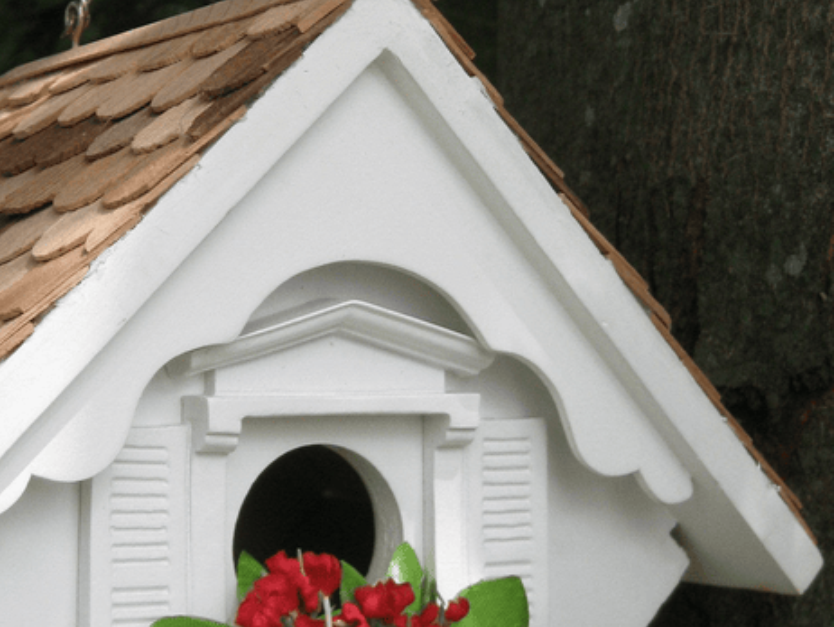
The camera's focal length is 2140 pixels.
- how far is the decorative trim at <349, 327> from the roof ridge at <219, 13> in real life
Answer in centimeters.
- Estimated: 8.6 cm.
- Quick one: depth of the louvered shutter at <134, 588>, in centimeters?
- 46.4 cm, roughly.
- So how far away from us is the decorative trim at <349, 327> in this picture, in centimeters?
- I'd estimate 47.8 cm.
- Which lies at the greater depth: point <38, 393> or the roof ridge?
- the roof ridge
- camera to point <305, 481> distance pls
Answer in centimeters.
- Roughly 61.3 cm from the viewpoint.
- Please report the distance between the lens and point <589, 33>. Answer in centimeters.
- 57.4 cm or so.
